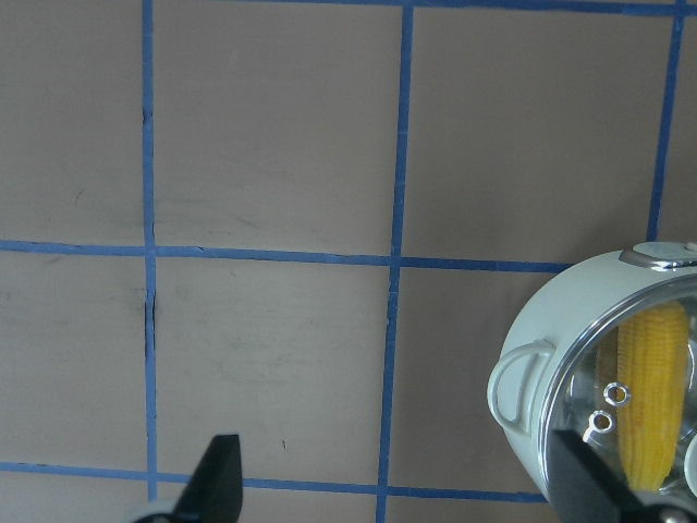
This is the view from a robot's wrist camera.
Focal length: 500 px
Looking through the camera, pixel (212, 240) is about 0.487 m away.
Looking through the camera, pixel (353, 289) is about 0.489 m away.
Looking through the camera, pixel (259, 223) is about 0.484 m away.
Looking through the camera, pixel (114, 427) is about 0.516 m away.
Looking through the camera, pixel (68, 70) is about 0.471 m away.
